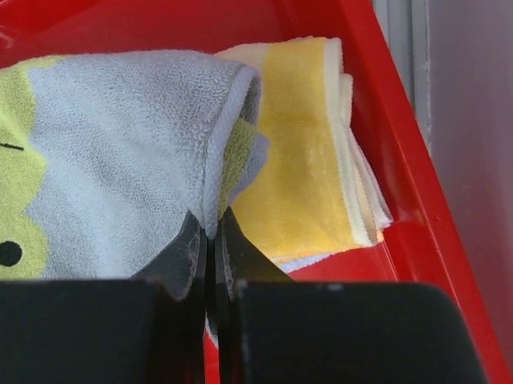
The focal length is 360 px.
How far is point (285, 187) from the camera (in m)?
0.203
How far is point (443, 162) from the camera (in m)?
0.269
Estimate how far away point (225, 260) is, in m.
0.090
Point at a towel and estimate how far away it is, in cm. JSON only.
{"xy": [313, 205], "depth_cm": 19.7}
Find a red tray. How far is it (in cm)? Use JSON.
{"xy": [5, 5], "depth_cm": 25.5}
